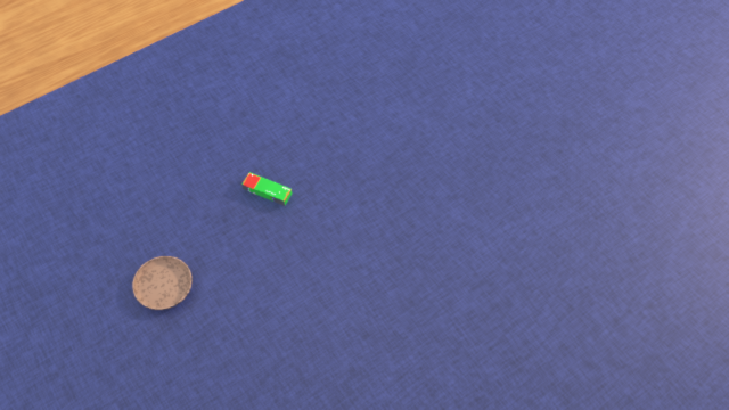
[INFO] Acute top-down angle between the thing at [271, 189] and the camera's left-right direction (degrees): 24°
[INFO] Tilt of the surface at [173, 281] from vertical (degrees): 90°
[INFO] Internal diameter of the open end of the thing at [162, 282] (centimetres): 6.3 cm
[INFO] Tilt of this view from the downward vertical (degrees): 31°
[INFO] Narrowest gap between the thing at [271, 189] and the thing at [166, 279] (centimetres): 11.9 cm
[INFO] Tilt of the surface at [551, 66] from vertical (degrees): 90°
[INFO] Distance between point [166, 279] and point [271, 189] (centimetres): 16.2 cm
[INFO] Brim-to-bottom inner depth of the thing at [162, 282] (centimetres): 0.7 cm
